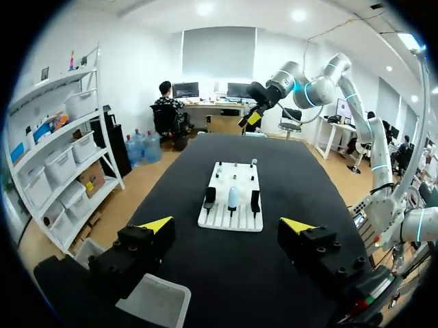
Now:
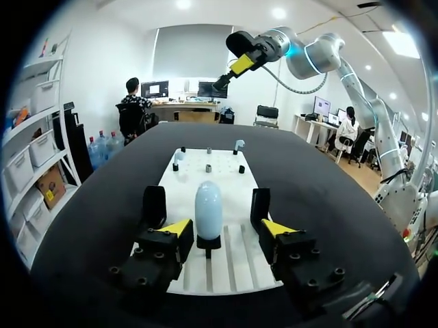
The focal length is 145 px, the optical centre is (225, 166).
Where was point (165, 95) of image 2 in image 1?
[196, 95]
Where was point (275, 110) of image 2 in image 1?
[299, 113]
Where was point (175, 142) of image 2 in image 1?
[213, 155]
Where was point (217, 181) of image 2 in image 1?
[239, 184]
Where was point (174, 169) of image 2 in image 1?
[216, 177]
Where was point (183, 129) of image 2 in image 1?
[217, 143]
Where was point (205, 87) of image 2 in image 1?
[234, 87]
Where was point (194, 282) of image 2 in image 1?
[225, 224]
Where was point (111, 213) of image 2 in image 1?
[184, 199]
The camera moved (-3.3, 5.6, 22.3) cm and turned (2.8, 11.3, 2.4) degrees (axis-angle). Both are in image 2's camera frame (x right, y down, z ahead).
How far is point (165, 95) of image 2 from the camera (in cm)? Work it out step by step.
In image 1: (196, 95)
Lens distortion: too large to triangulate
Depth ≈ 227.0 cm
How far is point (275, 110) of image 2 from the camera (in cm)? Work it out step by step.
In image 1: (299, 113)
Lens distortion: too large to triangulate
Depth ≈ 187.1 cm
